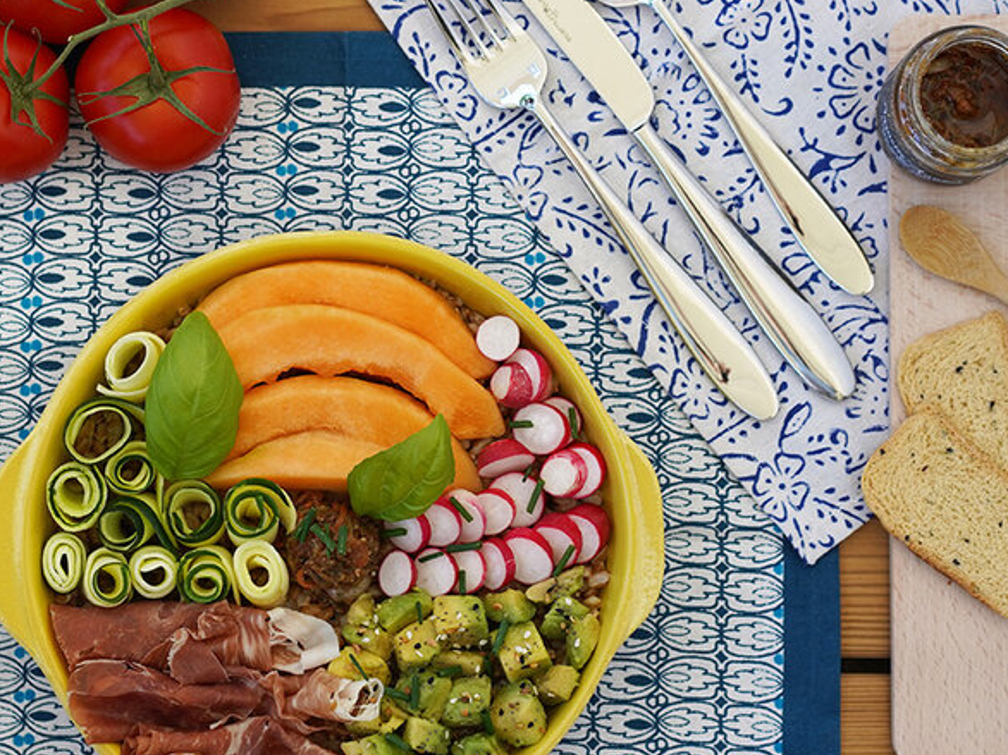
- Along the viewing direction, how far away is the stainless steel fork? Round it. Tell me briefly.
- 27 inches.
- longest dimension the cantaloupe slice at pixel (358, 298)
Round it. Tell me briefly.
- My estimate is 4 inches.
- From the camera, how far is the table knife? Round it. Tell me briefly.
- Maybe 27 inches.
